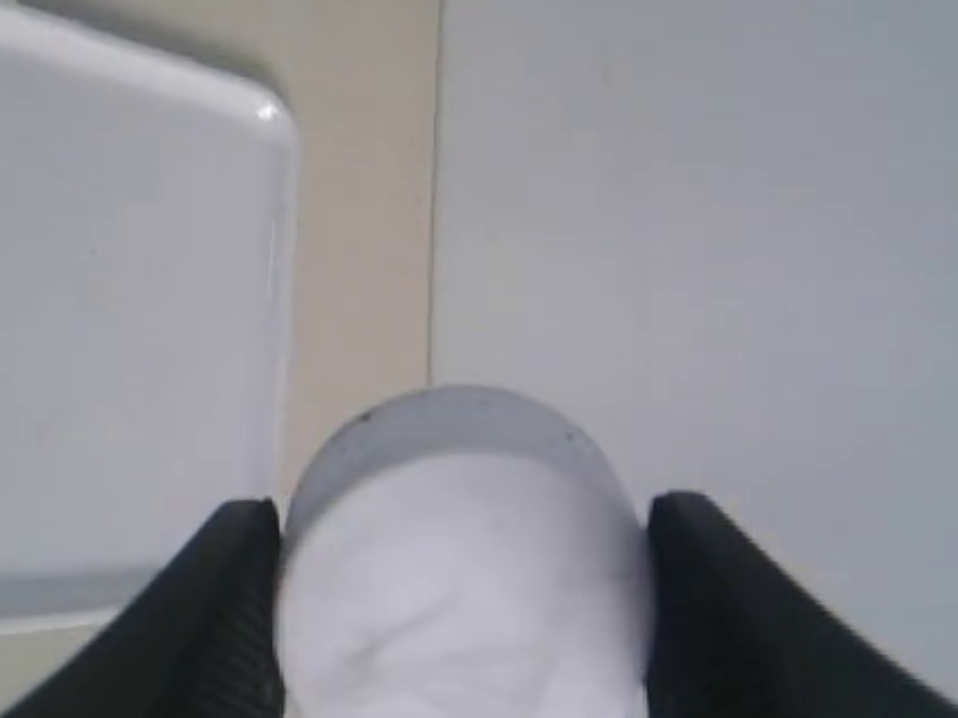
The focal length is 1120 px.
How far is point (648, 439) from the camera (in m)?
0.556
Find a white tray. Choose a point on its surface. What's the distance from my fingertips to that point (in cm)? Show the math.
Where the fingertips would meet: at (463, 586), depth ≈ 12.0 cm
White tray: at (96, 210), depth ≈ 51.1 cm
Ahead = object depth - fingertip depth = 51.1 - 12.0 = 39.1 cm
Right of the fingertips ≈ -16.2 cm
Down from the fingertips ≈ -6.2 cm
Total distance = √(ahead² + right² + down²) = √(39.1² + (-16.2)² + (-6.2)²) = 42.8 cm
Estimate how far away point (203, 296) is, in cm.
55.1
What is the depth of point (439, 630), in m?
0.089
